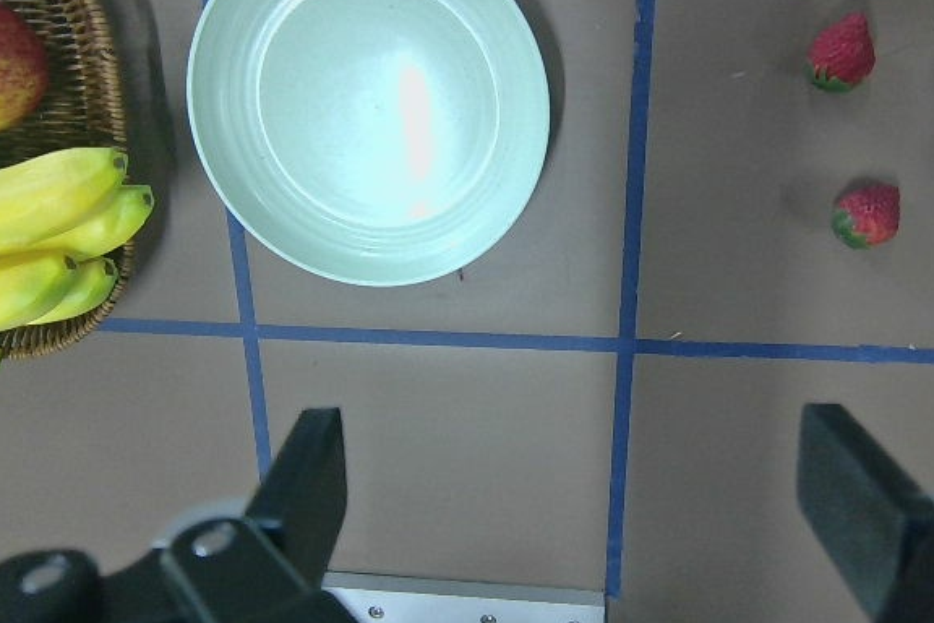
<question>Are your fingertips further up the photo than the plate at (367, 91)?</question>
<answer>no</answer>
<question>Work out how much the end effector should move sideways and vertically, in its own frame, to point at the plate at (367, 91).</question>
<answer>left by 10.0 centimetres; up by 6.3 centimetres</answer>
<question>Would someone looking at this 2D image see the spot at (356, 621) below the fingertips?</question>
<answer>yes</answer>
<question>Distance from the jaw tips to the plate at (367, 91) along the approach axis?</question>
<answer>about 27.5 centimetres</answer>
